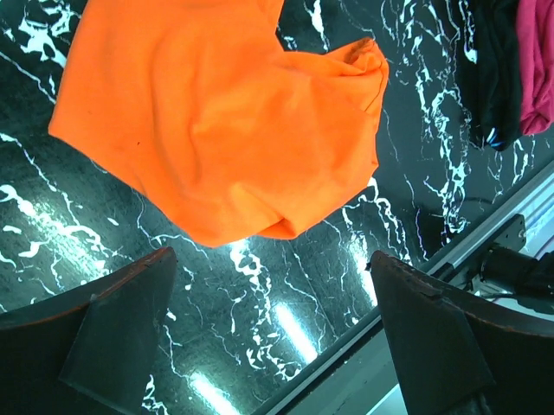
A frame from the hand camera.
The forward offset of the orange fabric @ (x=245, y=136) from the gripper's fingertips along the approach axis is 14.0 cm.
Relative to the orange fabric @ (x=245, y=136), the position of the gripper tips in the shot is lower.
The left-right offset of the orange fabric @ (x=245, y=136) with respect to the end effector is 2.6 cm left.
